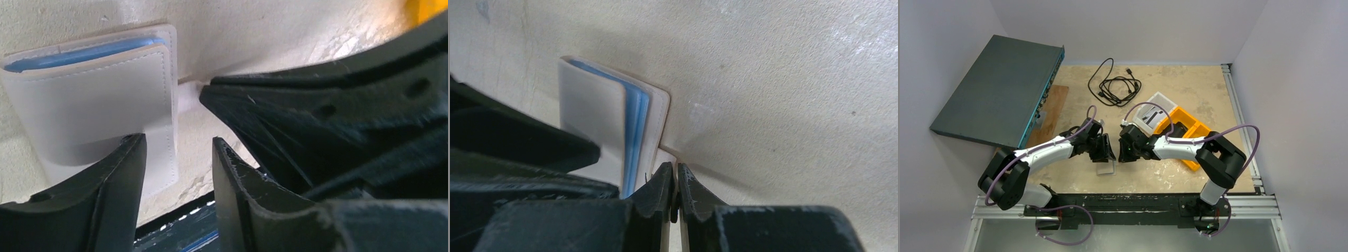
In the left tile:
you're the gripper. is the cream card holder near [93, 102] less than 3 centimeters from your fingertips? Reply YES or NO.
NO
